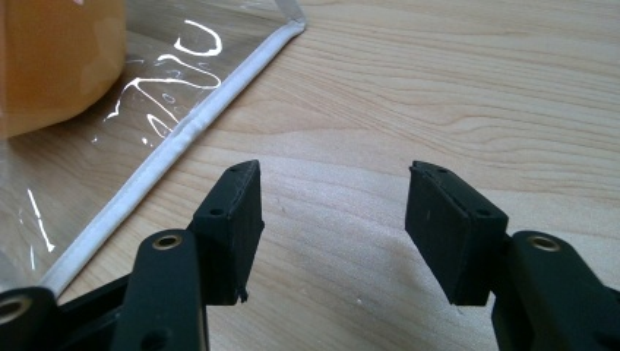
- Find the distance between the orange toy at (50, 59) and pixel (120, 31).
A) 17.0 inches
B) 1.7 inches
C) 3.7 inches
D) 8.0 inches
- B
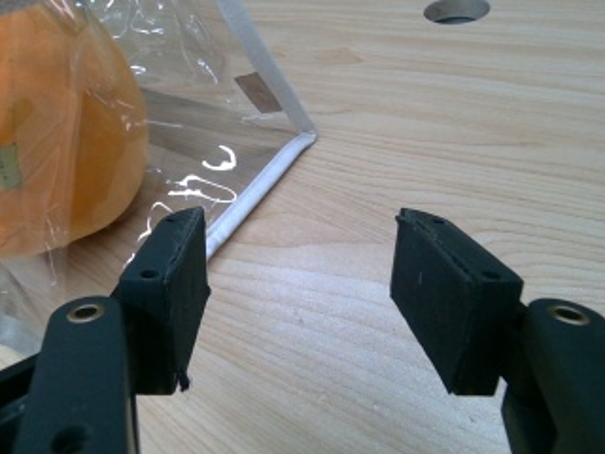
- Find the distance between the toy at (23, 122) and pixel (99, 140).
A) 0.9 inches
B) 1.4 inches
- B
